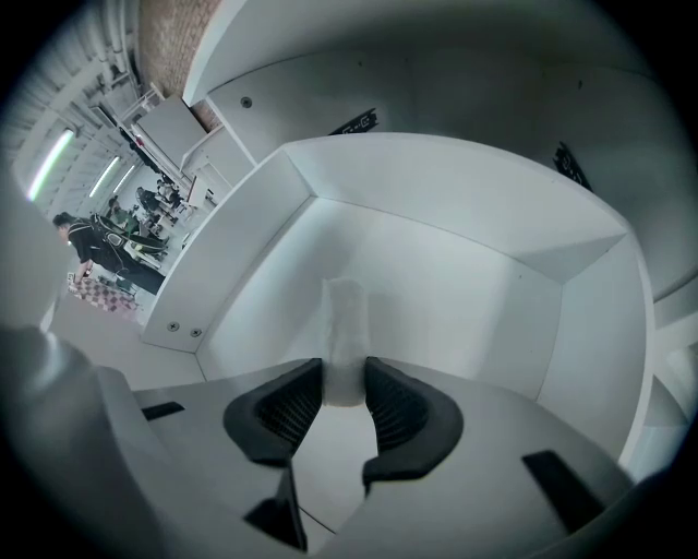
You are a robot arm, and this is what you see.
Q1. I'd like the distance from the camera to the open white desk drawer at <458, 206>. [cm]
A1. about 11.4 cm

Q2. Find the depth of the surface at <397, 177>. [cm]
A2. about 12.6 cm

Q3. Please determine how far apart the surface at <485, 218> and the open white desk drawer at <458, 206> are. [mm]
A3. about 25 mm

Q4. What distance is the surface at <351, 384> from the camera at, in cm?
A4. about 9.7 cm

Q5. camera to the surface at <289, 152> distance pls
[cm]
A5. about 16.4 cm

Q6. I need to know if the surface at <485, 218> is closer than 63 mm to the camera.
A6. no

